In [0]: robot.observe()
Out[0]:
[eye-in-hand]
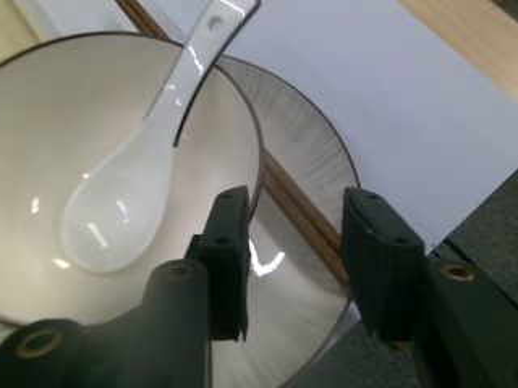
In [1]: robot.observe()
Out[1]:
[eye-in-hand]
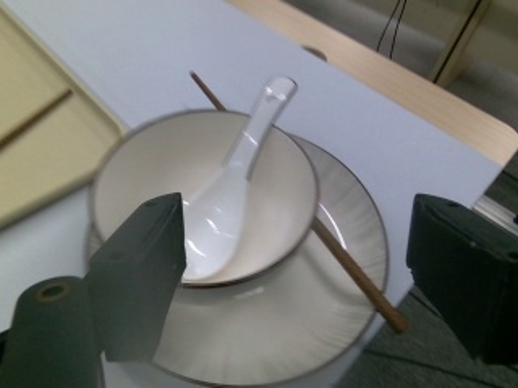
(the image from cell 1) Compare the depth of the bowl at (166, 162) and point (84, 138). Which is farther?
point (84, 138)
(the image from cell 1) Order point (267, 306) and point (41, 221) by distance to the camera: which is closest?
point (267, 306)
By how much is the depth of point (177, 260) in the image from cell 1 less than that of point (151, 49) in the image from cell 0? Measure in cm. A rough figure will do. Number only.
5
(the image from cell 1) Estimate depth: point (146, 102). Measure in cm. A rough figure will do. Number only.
33
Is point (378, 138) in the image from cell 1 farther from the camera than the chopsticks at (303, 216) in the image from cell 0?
yep
